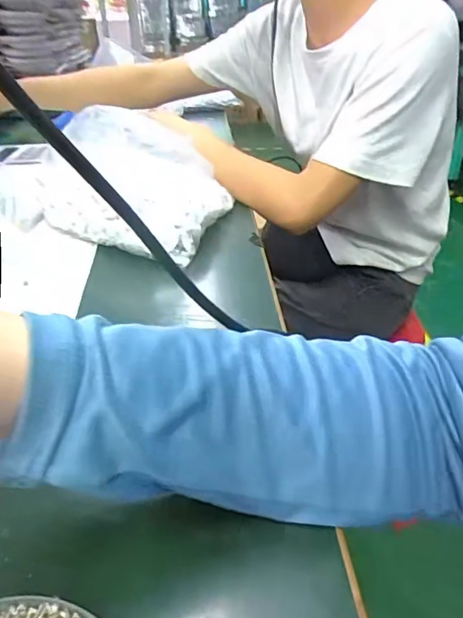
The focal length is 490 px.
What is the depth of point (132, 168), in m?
0.543
